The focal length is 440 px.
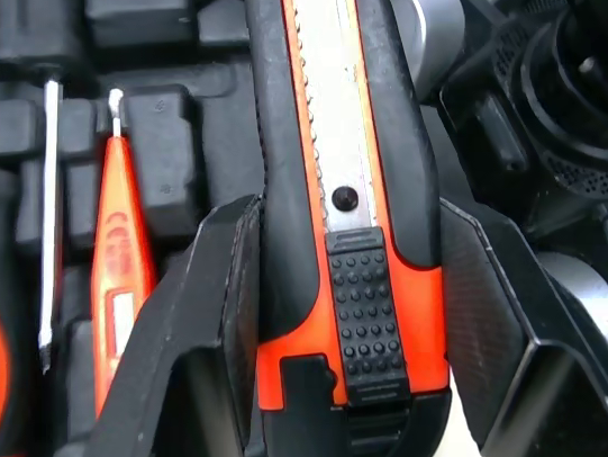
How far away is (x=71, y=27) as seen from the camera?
0.15 m

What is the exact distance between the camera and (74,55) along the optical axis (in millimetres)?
149

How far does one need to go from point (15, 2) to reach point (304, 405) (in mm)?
158

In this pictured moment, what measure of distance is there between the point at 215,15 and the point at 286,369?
5.43 inches

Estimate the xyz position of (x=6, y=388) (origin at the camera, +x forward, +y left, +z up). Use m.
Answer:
(0.118, 0.078, -0.042)

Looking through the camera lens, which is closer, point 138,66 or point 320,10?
point 320,10

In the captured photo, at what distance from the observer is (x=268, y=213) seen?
0.317 feet

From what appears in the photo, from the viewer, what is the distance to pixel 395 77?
103 mm

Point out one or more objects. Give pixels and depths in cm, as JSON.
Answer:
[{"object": "utility knife", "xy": [351, 181], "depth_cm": 9.6}]

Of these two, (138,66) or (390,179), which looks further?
(138,66)

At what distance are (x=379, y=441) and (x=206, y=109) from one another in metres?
0.12

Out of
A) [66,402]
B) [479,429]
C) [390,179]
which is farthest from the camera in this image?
[66,402]

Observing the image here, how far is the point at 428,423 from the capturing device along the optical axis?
87 millimetres

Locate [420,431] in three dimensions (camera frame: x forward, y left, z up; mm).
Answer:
(88, -24, -41)

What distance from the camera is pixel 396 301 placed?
0.293 feet

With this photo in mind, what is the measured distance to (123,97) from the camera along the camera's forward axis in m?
0.15

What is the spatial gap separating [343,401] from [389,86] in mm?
70

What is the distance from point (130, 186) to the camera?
138 mm
